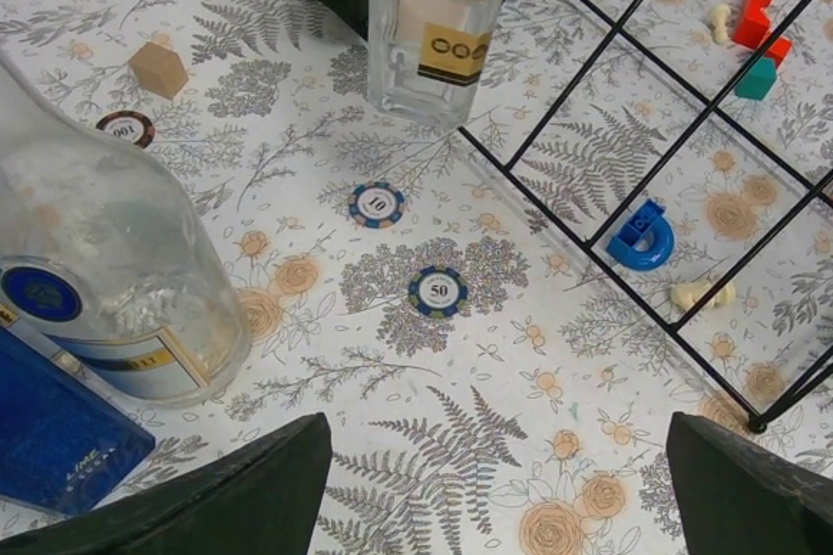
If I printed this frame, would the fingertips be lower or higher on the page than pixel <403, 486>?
higher
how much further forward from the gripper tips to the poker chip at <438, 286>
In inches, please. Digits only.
8.9
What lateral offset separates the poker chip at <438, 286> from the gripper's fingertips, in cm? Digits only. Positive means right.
-4.5
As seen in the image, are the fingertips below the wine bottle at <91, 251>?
yes
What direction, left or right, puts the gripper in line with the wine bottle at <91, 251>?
left
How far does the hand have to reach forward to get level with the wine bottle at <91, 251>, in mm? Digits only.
104
